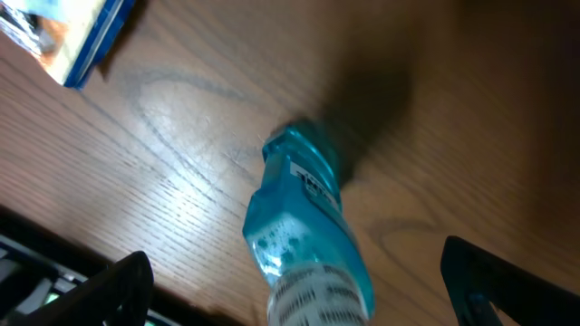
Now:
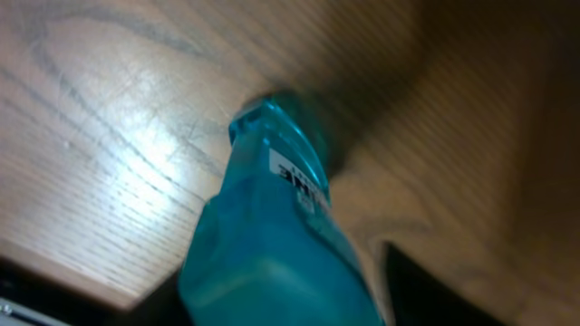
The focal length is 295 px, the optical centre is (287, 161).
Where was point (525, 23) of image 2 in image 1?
[491, 58]
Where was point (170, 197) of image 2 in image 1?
[221, 206]
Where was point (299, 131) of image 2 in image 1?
[314, 150]
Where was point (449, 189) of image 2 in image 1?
[447, 192]
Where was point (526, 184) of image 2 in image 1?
[516, 186]
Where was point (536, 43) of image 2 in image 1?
[504, 71]
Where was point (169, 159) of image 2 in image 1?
[221, 176]
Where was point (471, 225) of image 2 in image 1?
[471, 223]
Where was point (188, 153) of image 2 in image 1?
[235, 171]
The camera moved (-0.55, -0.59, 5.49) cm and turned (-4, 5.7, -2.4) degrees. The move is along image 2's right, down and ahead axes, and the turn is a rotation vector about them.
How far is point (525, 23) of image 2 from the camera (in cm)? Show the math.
In image 1: (491, 58)
Lens distortion: small
With the camera's turn undone = (491, 58) rotated by (4, -5.7, 2.4) degrees = (459, 49)
Disparity in x = 459 − 525 = -66 px
Pixels from centre = 459 − 287 = 172 px
Depth = (focal length × move right − pixels from centre × move ahead) ÷ disparity = (295 × (-0.55) − 172 × 5.49) ÷ (-66) = (-162.25 − 944.28) ÷ (-66) = -1106.53 ÷ (-66) = 16.8 cm
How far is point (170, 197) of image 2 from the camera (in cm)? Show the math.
In image 1: (221, 206)
Lens distortion: small
With the camera's turn undone = (221, 206) rotated by (4, -5.7, 2.4) degrees = (189, 183)
Disparity in x = 189 − 170 = 19 px
Pixels from centre = 189 − 287 = -98 px
Depth = (focal length × move right − pixels from centre × move ahead) ÷ disparity = (295 × (-0.55) − (-98) × 5.49) ÷ 19 = (-162.25 − (-538.02)) ÷ 19 = 375.77 ÷ 19 = 19.8 cm
